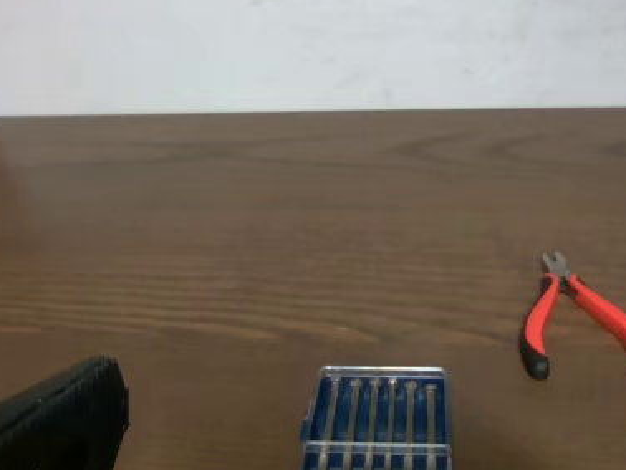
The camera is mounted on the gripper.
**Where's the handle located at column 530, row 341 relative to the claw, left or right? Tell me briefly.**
From what I can see, right.

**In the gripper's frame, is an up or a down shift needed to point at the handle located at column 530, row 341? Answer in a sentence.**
It's down in the gripper's frame.

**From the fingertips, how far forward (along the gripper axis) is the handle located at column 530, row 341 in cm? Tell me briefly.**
The handle located at column 530, row 341: 16.6 cm.

